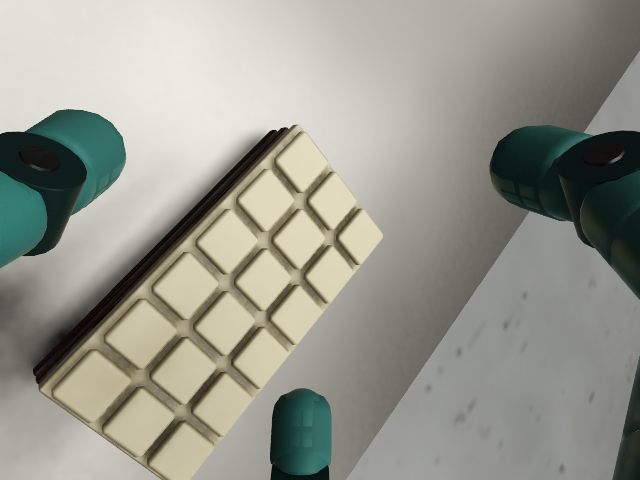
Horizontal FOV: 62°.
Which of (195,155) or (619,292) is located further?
(619,292)

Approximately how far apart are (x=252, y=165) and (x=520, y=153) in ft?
0.49

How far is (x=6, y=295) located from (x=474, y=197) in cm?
26.8

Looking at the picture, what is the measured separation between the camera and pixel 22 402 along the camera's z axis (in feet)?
0.70

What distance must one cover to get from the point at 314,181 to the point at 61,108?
11.0 cm

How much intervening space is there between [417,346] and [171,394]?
0.17 metres

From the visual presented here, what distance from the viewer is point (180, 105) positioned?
241 mm

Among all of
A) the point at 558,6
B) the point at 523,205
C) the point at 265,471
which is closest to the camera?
the point at 523,205

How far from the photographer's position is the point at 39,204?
0.302 ft

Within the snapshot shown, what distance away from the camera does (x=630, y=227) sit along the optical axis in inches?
3.33

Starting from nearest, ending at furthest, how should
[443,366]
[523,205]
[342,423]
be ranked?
[523,205]
[342,423]
[443,366]

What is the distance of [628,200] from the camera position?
0.287 feet

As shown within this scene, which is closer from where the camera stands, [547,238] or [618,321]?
[547,238]

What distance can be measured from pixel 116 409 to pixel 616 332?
226.1cm

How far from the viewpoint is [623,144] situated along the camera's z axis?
100 mm

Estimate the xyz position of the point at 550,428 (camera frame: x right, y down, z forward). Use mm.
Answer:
(810, 662, 1882)

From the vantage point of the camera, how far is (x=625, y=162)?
0.10 m

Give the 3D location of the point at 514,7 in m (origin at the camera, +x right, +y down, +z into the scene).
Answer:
(0.130, -0.156, 0.359)

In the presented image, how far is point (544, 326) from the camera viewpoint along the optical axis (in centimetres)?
182.7

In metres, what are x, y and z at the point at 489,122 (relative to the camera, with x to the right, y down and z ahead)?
(0.112, -0.077, 0.352)

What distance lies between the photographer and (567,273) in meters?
1.88

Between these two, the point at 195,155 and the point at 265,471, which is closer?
the point at 195,155

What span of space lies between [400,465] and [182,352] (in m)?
1.44
